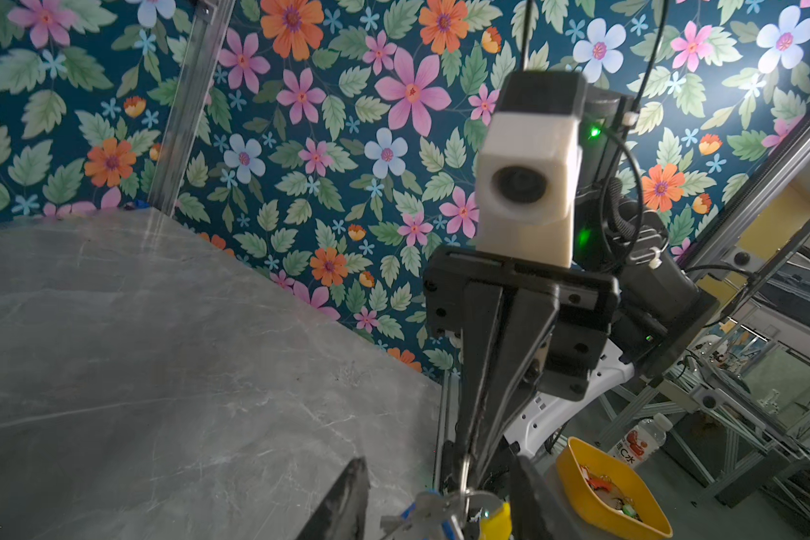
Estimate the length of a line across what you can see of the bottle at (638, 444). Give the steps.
Actual span ~ 15.2 cm
Edge pixels: (622, 461), (666, 417)
Apparent span = sqrt((666 - 622)**2 + (461 - 417)**2) = 62 px
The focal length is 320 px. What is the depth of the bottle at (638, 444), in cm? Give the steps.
Depth = focal length * actual span / apparent span = 320 * 15.2 / 62 = 78.5 cm
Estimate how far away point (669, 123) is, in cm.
60.4
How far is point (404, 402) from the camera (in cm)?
63.3
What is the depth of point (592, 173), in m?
0.215
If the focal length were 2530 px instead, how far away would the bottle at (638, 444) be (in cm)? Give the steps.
Depth = focal length * actual span / apparent span = 2530 * 15.2 / 62 = 620.3 cm
